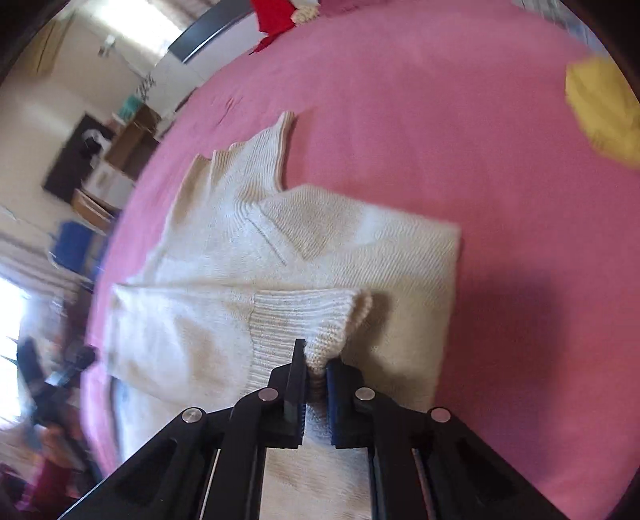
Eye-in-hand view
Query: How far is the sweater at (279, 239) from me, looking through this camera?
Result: 18.3 centimeters.
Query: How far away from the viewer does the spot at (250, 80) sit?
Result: 48.5 centimeters.
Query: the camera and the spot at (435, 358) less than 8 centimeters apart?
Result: No.
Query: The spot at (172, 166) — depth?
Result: 47.3 centimeters.
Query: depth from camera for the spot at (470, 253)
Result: 11.5 centimeters.
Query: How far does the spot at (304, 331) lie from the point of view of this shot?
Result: 12.9 centimeters.
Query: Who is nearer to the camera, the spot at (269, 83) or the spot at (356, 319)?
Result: The spot at (356, 319).
